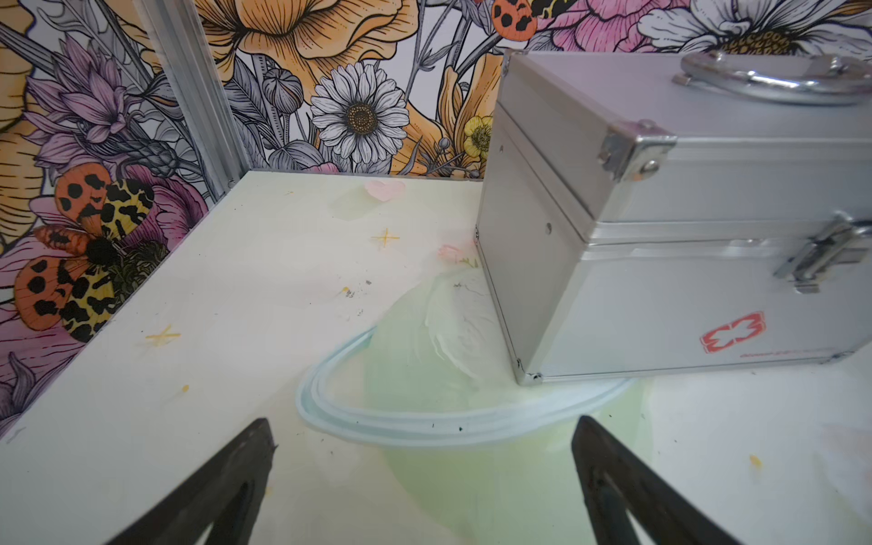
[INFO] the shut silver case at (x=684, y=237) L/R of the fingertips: right
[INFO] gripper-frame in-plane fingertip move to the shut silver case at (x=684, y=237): right 0.108 meters, up 0.039 meters
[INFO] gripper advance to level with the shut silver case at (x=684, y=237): 0.056 meters
